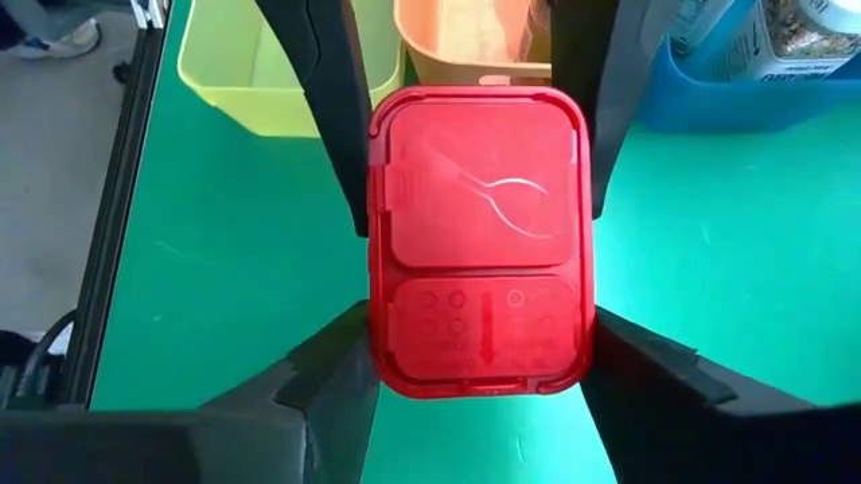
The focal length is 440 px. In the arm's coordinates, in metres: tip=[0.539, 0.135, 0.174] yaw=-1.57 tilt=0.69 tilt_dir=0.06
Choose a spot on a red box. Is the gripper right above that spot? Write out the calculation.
Red box: pixel (479, 202)
Going straight down, the gripper lands at: (477, 319)
Gap right in the picture ≈ -0.001 m
Gap up in the picture ≈ 0.019 m
Picture right, in the arm's axes = (cos(yaw), sin(yaw)) = (cos(-1.57), sin(-1.57)) = (0.001, -1.000)
Picture up, in the arm's axes = (-sin(yaw), cos(yaw)) = (1.000, 0.001)
Move = gap right × picture right + gap up × picture up = -0.001 × (0.001, -1.000) + 0.019 × (1.000, 0.001) = (0.019, 0.001) m
Target = tip + move = (0.539, 0.135) + (0.019, 0.001) = (0.558, 0.136) m
Length of the move = √(0.019² + 0.001²) = 0.019 m
Lined up (within 0.02 m)? 0.019 < 0.02, so yes
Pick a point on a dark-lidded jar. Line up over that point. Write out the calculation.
Dark-lidded jar: pixel (797, 39)
Going straight down, the gripper lands at: (477, 319)
Gap right in the picture ≈ 0.166 m
Gap up in the picture ≈ 0.150 m
Picture right, in the arm's axes = (cos(yaw), sin(yaw)) = (cos(-1.57), sin(-1.57)) = (0.001, -1.000)
Picture up, in the arm's axes = (-sin(yaw), cos(yaw)) = (1.000, 0.001)
Move = gap right × picture right + gap up × picture up = 0.166 × (0.001, -1.000) + 0.150 × (1.000, 0.001) = (0.150, -0.166) m
Target = tip + move = (0.539, 0.135) + (0.150, -0.166) = (0.689, -0.031) m
Length of the move = √(0.150² + (-0.166)²) = 0.224 m
Already lined up (within 0.02 m)? 0.224 ≥ 0.02, so no
